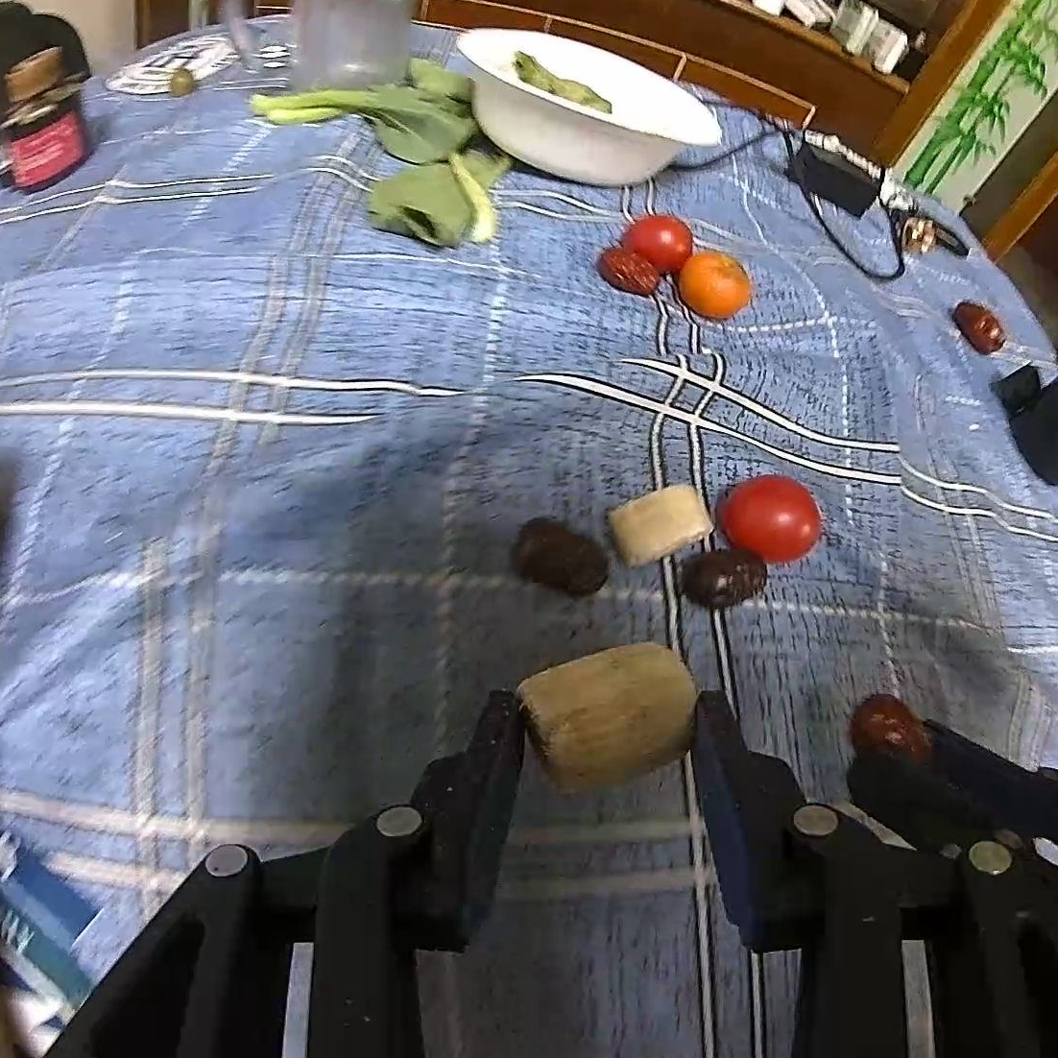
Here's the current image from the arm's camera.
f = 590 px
### The gripper is over the tomato at pixel <770, 518> and must go to the lone date. Which way across the image should it move, left or right?
right

### From the camera's viewpoint, should the tomato at pixel <770, 518> be moved right or left to close the sideways gap to the tan cylindrical chunk?
left

### Would a student be correct in claiming the camera is closer to the tomato at pixel <770, 518> than to the tan cylindrical chunk?
no

### From the camera's perspective, is 'to the left of the lone date' a wrong description of where the tan cylindrical chunk is?
no

### Moving at the same steady speed straight from the camera, which could the gripper reach last, the tomato at pixel <770, 518> or the tan cylindrical chunk?
the tomato

